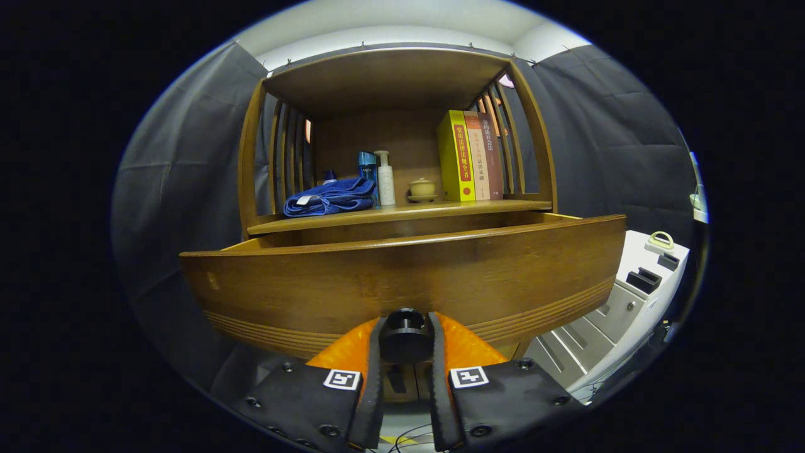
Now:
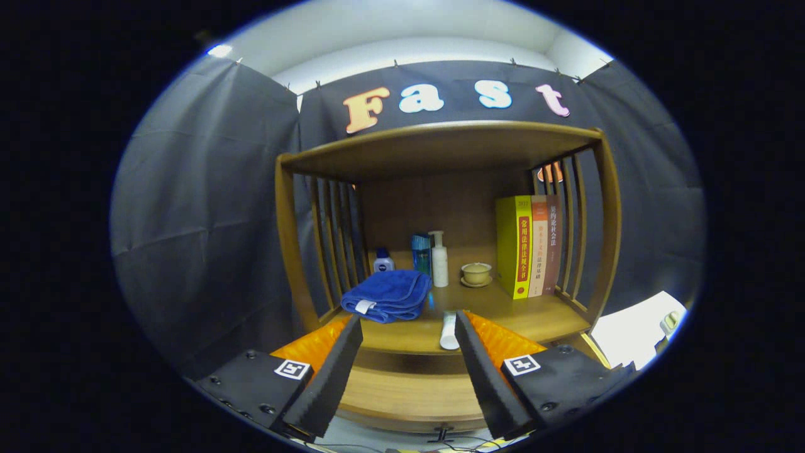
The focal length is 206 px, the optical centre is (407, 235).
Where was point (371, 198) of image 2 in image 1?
[324, 132]
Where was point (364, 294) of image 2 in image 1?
[308, 193]
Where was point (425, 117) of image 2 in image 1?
hidden
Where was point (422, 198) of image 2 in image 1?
[369, 129]
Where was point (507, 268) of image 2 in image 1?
[451, 184]
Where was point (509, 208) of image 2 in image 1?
[446, 123]
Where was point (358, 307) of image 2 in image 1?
[300, 200]
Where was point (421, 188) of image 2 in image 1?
[368, 121]
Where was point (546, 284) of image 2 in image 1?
[492, 188]
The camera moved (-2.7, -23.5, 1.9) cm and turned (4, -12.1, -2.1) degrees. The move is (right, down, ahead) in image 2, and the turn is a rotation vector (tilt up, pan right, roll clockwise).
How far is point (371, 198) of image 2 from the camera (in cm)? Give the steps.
In image 1: (324, 132)
Lens distortion: too large to triangulate
Depth ≈ 64.2 cm
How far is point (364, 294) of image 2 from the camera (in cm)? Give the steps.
In image 1: (308, 193)
Lens distortion: too large to triangulate
Depth ≈ 43.5 cm
